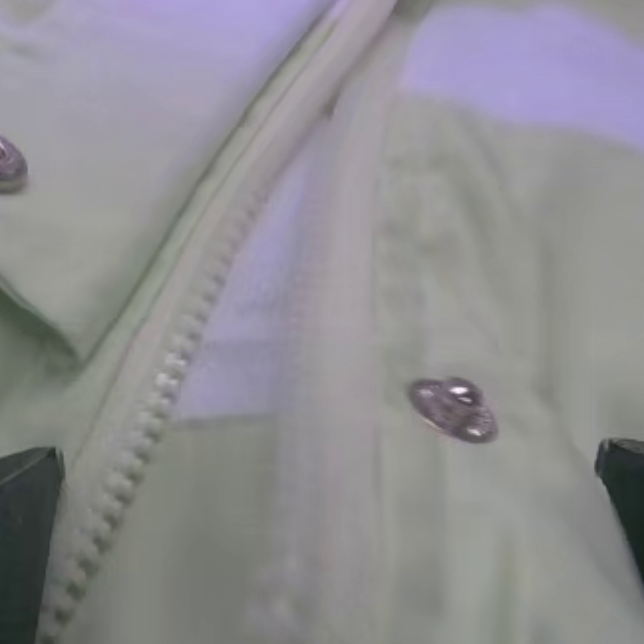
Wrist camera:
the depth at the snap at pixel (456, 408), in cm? 9.8
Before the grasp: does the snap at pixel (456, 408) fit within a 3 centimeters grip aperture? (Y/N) Y
